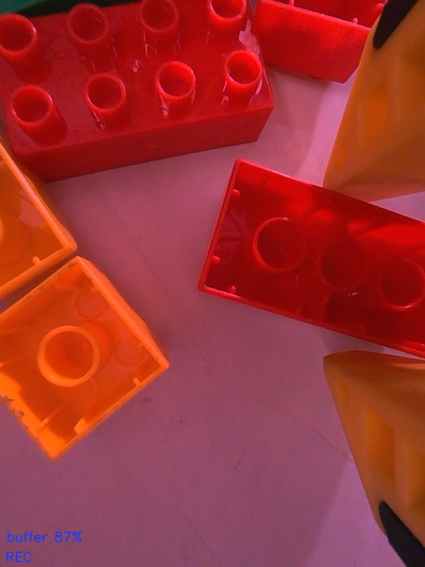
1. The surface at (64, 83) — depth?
7.8 cm.
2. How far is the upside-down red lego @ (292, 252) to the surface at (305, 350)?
3.5 cm.
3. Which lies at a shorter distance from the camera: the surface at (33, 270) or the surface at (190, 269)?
The surface at (33, 270).
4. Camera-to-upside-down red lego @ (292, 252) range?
8.1 cm.
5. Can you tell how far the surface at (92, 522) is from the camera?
9.4 cm.
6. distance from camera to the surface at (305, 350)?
10.2 cm.
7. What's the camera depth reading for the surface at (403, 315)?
8.3 cm.
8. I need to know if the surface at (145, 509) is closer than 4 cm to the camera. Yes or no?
No.
